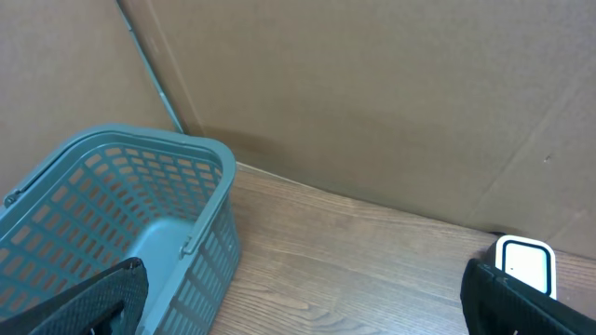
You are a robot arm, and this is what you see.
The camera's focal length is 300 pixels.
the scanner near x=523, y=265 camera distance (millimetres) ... 509
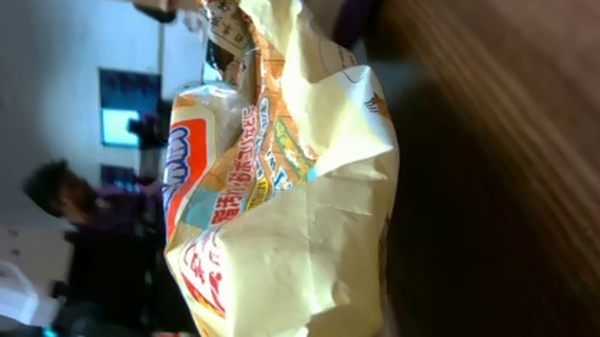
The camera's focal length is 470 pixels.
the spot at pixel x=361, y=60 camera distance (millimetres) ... 231
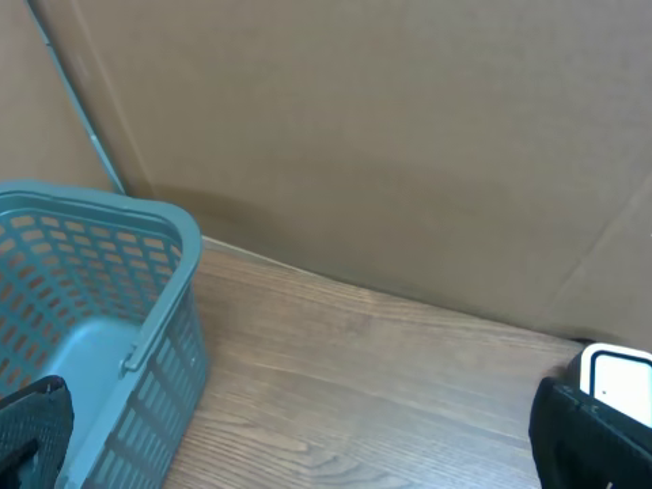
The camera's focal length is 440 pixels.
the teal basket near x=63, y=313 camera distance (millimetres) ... 615
